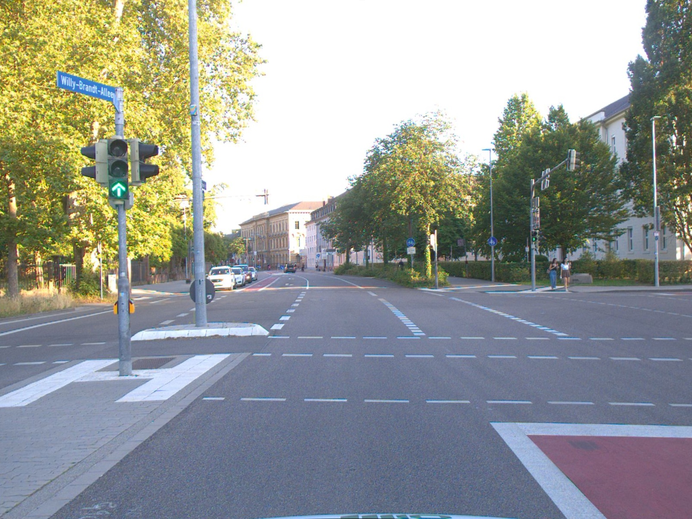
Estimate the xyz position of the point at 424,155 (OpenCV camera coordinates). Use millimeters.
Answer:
(4983, -6330, 44300)

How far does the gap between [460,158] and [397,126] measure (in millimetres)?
9027

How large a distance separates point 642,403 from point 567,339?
6.90 meters

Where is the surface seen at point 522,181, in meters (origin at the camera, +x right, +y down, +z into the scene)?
(11.91, -5.00, 46.93)

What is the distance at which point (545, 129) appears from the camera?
4733cm

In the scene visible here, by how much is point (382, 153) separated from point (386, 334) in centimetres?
3619

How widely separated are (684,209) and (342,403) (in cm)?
3991

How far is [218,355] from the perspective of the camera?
1187 cm

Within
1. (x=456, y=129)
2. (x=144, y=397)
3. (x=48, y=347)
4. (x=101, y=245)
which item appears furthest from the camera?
(x=456, y=129)

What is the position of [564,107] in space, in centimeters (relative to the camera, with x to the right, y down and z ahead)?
(1486, -986, 4720)

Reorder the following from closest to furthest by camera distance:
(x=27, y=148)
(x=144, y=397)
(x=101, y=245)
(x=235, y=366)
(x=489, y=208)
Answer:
(x=144, y=397), (x=235, y=366), (x=27, y=148), (x=101, y=245), (x=489, y=208)

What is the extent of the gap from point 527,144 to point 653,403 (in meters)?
40.8

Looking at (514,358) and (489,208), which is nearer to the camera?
(514,358)

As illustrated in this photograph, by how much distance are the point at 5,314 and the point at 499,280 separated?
3255 centimetres

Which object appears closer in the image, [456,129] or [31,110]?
[31,110]

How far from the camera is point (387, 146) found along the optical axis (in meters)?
51.3

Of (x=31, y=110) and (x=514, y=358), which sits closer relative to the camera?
(x=514, y=358)

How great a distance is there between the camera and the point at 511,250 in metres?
53.0

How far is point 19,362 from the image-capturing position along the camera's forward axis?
1242 cm

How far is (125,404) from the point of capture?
785cm

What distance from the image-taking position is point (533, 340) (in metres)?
14.2

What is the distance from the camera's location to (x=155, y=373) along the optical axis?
1006cm

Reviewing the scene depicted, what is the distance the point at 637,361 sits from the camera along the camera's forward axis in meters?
11.4
